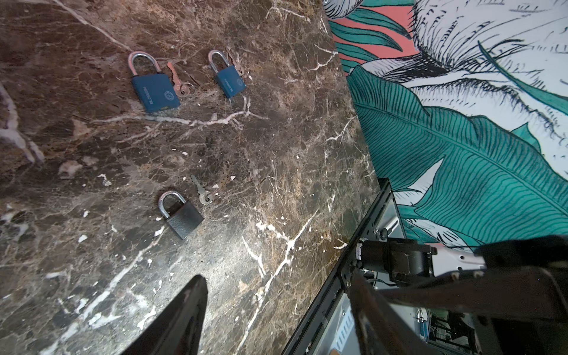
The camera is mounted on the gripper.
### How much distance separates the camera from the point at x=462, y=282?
Approximately 0.107 metres

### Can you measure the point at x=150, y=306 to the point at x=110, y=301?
Approximately 0.036 metres

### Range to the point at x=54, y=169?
Approximately 0.172 metres

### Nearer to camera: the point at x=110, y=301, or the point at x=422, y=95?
The point at x=110, y=301

